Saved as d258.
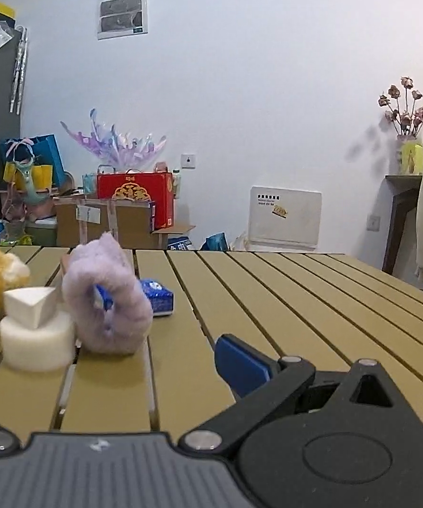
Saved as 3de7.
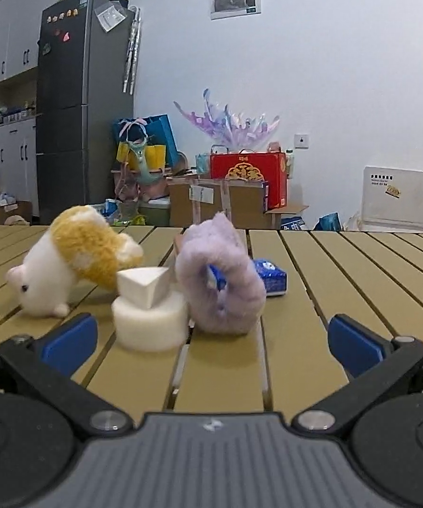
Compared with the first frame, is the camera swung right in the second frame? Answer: no
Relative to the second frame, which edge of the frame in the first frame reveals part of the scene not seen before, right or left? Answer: right
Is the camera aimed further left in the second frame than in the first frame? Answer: yes
